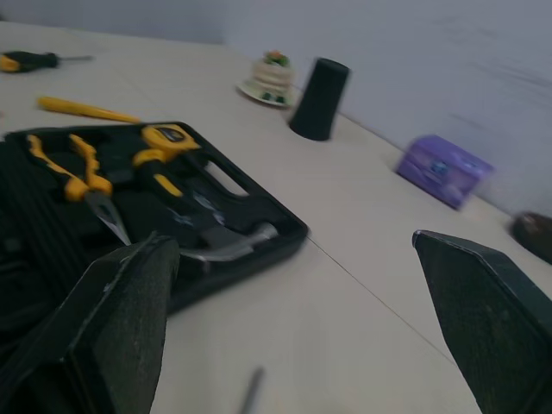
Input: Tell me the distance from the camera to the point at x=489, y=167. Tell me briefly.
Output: Roughly 0.523 m from the viewpoint.
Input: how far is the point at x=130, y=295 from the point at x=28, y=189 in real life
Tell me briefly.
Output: About 0.249 m.
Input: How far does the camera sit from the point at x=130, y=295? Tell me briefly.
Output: Around 0.067 m.
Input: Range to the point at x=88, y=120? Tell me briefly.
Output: About 0.411 m from the camera.
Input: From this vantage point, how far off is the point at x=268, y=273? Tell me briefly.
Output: Somewhere near 0.291 m.
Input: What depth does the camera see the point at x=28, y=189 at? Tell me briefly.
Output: Depth: 0.254 m.
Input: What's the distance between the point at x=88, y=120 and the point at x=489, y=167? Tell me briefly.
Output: About 0.579 m, straight-line.
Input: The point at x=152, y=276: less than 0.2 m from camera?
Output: Yes
